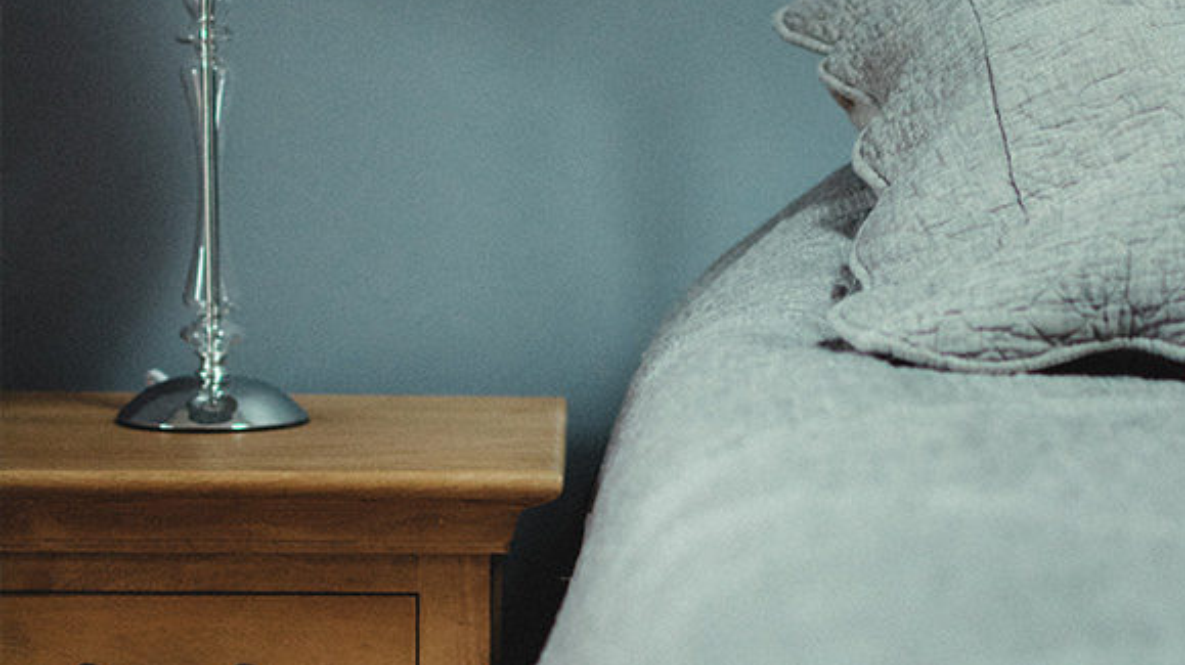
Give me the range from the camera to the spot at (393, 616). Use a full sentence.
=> The distance from the camera to the spot at (393, 616) is 146 cm.
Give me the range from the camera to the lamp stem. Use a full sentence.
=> The distance from the camera to the lamp stem is 160 cm.
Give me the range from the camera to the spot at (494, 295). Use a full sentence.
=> The distance from the camera to the spot at (494, 295) is 183 cm.
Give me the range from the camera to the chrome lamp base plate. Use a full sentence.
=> The distance from the camera to the chrome lamp base plate is 156 cm.
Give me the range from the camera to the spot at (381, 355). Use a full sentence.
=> The distance from the camera to the spot at (381, 355) is 183 cm.
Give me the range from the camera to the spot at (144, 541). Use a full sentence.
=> The distance from the camera to the spot at (144, 541) is 145 cm.
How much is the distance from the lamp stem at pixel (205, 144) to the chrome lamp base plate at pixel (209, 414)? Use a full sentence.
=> In the real scene, the lamp stem at pixel (205, 144) and the chrome lamp base plate at pixel (209, 414) are separated by 17 cm, point to point.
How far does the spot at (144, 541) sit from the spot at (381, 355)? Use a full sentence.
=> The vector from the spot at (381, 355) to the spot at (144, 541) has a length of 40 cm.
